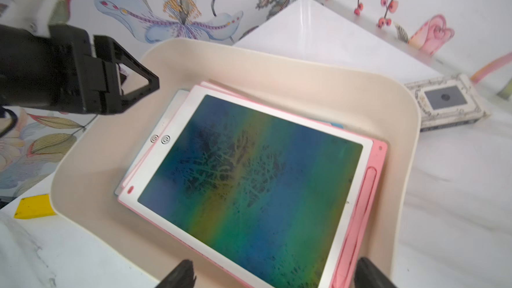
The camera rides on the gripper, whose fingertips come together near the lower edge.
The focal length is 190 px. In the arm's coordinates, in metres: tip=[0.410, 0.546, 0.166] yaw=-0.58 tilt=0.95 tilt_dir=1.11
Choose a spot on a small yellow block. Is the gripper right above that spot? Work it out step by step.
Small yellow block: at (43, 210)
Where the gripper would land: (289, 273)
Offset right in the image: about -0.373 m
Offset up in the image: about 0.073 m
Image right, in the arm's axes = (cos(yaw), sin(yaw)) = (cos(-0.58), sin(-0.58)) = (0.836, -0.548)
Image up, in the arm's axes = (-sin(yaw), cos(yaw)) = (0.548, 0.836)
Move = offset right * image right + offset up * image up = -0.373 * (0.836, -0.548) + 0.073 * (0.548, 0.836) = (-0.272, 0.265) m
Target = tip + move = (0.410, 0.546) + (-0.272, 0.265) = (0.138, 0.811) m
Length of the move = sqrt((-0.272)^2 + 0.265^2) = 0.380 m
Lined up (within 0.02 m)? 0.380 >= 0.02, so no
